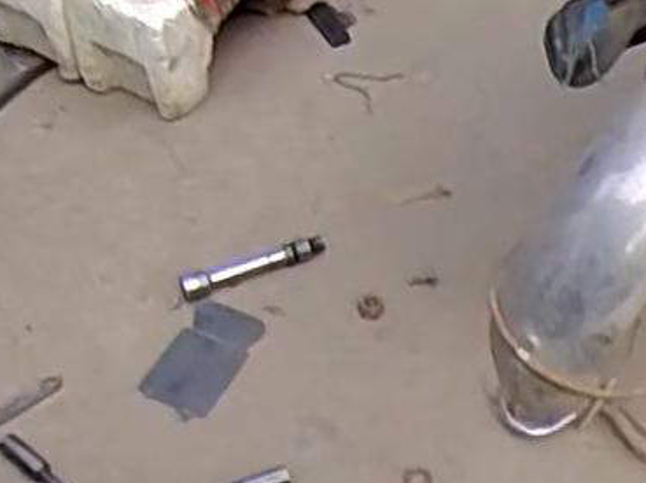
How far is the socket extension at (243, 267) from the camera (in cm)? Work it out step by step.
Edge pixels: (180, 291), (324, 243)
Real size ≈ 14.3 cm
Size in pixels = √((324 − 180)² + (291 − 243)²) = 152 px
Focal length ≈ 1070 px
Depth = focal length × real size / size in pixels = 1070 × 14.3 / 152 = 100.7 cm
